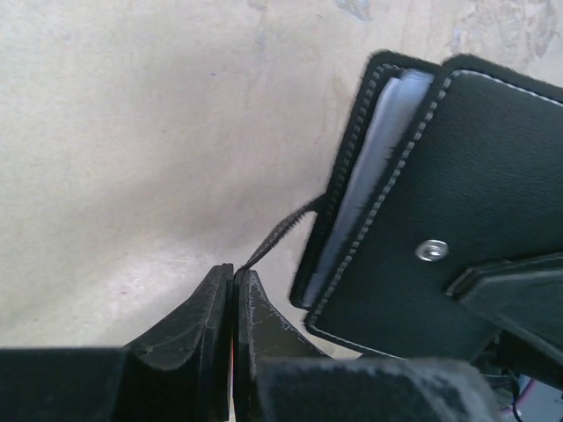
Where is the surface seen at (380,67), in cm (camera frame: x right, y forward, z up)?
(3.0, 11.8, 4.4)

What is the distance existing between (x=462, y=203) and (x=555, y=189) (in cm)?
2.5

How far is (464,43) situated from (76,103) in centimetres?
30.6

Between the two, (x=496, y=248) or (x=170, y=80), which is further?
(x=170, y=80)

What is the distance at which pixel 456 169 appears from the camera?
0.357 ft

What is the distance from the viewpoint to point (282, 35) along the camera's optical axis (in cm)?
22.5

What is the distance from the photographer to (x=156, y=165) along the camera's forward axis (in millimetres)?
190

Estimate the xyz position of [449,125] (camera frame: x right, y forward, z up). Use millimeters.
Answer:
(44, 103, 23)

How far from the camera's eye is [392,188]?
0.371 feet

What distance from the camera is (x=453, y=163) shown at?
0.11 m

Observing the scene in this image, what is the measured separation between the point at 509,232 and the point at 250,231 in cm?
13.9

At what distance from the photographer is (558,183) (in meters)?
0.11

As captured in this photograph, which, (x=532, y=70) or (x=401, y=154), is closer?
(x=401, y=154)

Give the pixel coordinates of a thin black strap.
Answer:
(283,229)

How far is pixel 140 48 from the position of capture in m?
0.18

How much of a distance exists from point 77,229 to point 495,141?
17.0cm

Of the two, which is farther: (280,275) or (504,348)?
(504,348)

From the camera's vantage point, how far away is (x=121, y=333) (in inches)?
7.45
